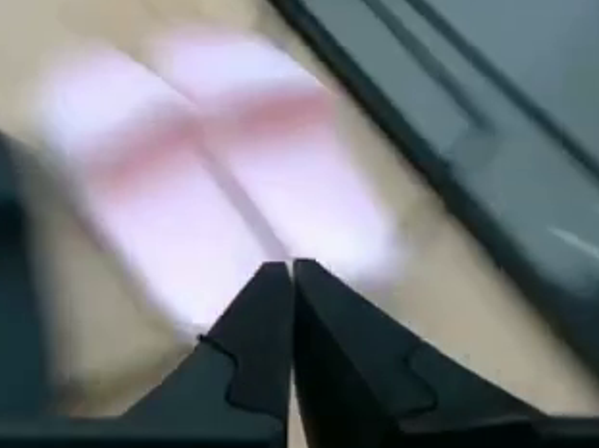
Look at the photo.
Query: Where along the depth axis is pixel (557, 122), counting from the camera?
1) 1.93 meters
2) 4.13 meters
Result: 1) 1.93 meters
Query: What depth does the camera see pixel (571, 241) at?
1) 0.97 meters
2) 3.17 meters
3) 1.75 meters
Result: 3) 1.75 meters
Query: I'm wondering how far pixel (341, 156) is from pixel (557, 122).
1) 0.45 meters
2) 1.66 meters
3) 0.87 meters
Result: 2) 1.66 meters
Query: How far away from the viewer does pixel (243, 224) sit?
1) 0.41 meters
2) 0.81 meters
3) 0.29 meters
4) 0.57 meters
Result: 1) 0.41 meters
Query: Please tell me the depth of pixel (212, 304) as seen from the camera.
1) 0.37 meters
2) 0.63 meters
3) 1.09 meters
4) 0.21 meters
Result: 1) 0.37 meters
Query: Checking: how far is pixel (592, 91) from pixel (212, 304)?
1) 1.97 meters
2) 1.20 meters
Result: 1) 1.97 meters
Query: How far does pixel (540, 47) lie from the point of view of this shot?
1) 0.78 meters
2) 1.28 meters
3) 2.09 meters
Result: 3) 2.09 meters
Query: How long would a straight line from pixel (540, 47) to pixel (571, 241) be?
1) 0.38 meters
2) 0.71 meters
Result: 2) 0.71 meters
